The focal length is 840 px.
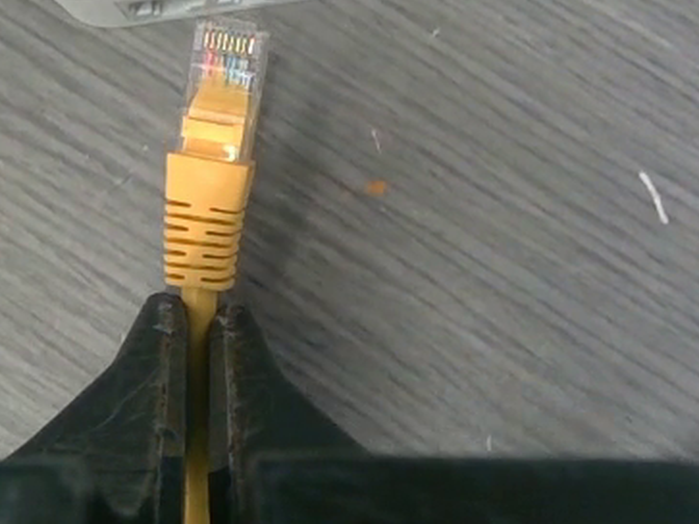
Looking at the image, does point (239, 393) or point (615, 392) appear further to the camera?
point (615, 392)

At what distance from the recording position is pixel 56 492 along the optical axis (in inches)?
1.43

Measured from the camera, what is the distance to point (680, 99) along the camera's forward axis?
15.3 cm

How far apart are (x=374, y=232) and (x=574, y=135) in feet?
0.13

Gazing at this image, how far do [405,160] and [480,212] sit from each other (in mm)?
16

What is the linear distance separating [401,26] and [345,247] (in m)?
0.04

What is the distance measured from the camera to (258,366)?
109mm

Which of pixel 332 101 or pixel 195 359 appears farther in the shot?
pixel 332 101

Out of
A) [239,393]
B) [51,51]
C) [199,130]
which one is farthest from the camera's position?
[51,51]

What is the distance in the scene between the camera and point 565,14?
5.96 inches

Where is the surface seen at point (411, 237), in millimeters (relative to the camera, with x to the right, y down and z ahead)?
(10, -4, 152)

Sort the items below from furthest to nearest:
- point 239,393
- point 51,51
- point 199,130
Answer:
point 51,51
point 199,130
point 239,393

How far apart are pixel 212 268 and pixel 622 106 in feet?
0.25

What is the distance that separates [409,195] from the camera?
0.497 ft

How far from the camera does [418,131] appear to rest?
0.15 meters

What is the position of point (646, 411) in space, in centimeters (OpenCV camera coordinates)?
(5.0, 2.6, 15.5)

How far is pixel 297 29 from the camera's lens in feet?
0.49

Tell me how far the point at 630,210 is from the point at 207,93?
0.252 ft

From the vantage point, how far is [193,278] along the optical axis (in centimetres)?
13.0

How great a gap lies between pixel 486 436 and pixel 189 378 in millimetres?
64

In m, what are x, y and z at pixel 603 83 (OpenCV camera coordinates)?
(0.044, -0.031, 0.152)

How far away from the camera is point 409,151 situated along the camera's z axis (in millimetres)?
151
